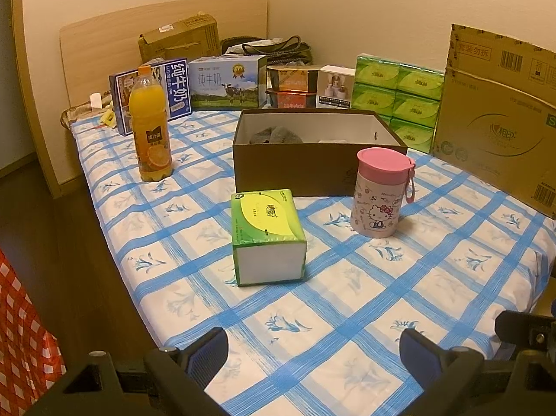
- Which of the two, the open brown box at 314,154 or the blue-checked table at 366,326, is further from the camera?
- the open brown box
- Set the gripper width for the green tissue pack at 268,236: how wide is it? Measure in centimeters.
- 9.8cm
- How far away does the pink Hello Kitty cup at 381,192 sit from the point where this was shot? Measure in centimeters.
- 51.0cm
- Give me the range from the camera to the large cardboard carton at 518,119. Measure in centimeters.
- 61.6cm
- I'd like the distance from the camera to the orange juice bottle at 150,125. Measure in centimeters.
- 61.0cm
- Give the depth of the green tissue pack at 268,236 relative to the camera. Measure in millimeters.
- 421mm
